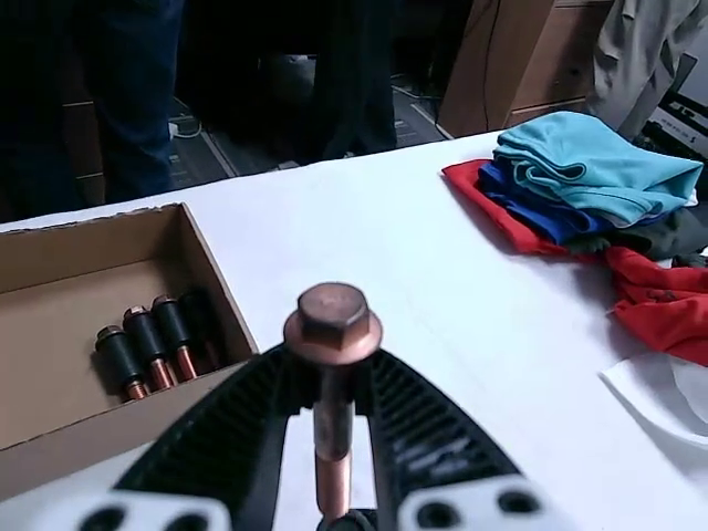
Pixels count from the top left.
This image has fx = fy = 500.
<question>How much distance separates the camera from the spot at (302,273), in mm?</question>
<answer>About 439 millimetres.</answer>
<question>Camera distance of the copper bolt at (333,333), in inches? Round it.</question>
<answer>The camera is 5 inches from the copper bolt at (333,333).</answer>
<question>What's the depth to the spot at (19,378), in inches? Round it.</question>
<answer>I'd estimate 13 inches.</answer>
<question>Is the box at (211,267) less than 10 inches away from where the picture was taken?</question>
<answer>Nope</answer>
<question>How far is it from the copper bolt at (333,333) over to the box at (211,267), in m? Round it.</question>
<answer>It comes to 0.26 metres.</answer>
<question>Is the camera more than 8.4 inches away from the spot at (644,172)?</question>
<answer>Yep</answer>
